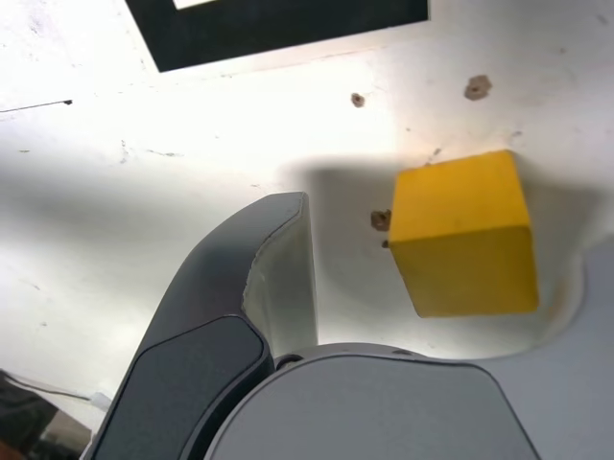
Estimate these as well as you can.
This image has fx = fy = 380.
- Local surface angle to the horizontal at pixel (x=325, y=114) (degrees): 0 degrees
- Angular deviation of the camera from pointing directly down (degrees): 46 degrees
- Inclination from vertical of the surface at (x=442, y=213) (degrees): 6 degrees
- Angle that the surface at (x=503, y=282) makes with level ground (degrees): 2 degrees
